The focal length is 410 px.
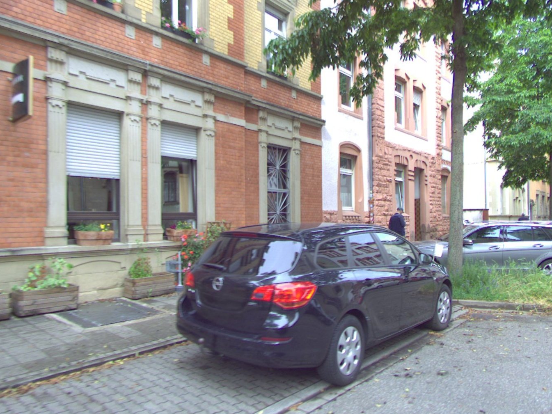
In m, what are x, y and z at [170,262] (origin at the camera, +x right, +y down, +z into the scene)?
(-2.17, 1.10, 8.15)

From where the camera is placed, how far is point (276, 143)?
36.9 feet

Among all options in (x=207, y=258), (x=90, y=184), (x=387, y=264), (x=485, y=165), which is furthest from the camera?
(x=485, y=165)

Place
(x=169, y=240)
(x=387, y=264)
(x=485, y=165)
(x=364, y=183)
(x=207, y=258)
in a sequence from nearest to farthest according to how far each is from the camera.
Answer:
(x=207, y=258)
(x=387, y=264)
(x=169, y=240)
(x=364, y=183)
(x=485, y=165)

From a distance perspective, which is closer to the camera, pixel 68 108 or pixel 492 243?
pixel 68 108

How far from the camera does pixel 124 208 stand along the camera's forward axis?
24.6ft

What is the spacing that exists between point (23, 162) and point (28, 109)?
3.75 feet

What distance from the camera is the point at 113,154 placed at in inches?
297

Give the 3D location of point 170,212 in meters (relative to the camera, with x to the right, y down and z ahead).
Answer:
(-2.26, 0.12, 8.57)

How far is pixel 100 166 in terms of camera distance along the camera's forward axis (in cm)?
735

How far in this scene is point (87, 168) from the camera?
281 inches

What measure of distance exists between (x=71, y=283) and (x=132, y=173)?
2.24 m

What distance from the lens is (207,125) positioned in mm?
9024

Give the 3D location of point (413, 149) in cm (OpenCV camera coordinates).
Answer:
(572, -232, 1773)

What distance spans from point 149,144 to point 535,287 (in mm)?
7461

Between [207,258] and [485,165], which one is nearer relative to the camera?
[207,258]

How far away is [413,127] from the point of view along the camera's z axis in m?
17.8

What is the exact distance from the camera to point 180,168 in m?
9.78

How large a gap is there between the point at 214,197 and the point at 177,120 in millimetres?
1849

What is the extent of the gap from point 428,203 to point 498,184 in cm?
1338

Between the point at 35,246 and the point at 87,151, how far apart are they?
1.88 m

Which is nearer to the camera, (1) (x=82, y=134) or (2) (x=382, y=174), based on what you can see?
(1) (x=82, y=134)

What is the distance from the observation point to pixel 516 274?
8.78 metres
